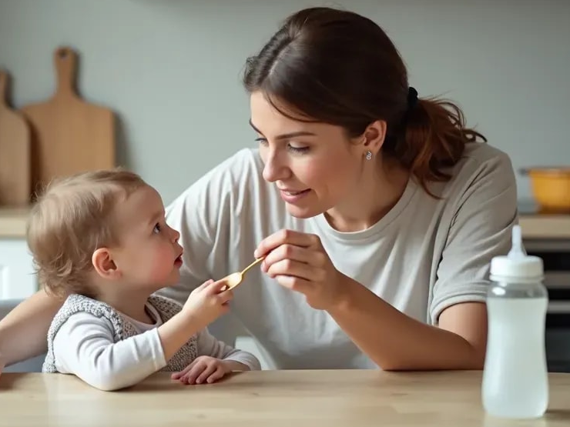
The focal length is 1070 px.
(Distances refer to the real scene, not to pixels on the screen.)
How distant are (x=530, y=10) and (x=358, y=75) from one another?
1.77m

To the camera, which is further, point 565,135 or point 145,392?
point 565,135

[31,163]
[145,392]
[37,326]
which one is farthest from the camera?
[31,163]

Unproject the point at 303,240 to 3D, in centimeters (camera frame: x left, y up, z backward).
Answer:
(-2, -4, -140)

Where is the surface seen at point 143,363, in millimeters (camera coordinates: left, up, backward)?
(179, -191, -1351)

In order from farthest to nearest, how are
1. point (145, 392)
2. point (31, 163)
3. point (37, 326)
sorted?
point (31, 163) → point (37, 326) → point (145, 392)

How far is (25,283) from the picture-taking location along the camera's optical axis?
9.01ft

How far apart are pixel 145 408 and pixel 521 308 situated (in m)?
0.45

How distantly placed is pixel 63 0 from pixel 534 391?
2.45m

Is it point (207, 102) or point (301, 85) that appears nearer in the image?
point (301, 85)

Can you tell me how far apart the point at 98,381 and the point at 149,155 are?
6.61ft

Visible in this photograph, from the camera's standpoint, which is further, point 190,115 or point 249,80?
point 190,115

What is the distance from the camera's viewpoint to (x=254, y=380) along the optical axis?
1379 millimetres

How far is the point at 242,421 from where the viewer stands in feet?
3.87

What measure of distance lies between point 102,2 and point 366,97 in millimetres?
1793

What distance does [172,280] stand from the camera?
1.66 metres

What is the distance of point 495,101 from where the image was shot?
10.8 ft

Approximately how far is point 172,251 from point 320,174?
0.26 m

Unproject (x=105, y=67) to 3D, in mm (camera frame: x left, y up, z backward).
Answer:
(554, 451, -3278)

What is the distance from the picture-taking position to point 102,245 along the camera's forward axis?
161 centimetres

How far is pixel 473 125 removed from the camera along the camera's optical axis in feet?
10.8

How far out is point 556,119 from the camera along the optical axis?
3294 millimetres

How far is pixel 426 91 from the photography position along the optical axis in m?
3.28
